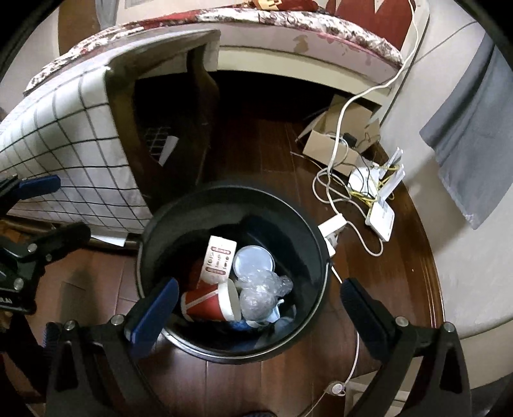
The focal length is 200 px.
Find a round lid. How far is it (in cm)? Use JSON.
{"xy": [253, 260], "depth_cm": 33.6}
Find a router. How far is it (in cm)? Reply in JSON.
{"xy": [382, 215], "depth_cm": 56.3}
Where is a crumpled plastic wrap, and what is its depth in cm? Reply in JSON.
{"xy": [263, 290], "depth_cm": 27.9}
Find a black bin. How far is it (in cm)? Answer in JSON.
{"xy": [317, 244], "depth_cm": 25.0}
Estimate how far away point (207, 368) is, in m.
0.331
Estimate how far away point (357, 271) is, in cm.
49.6
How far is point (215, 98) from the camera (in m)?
0.573
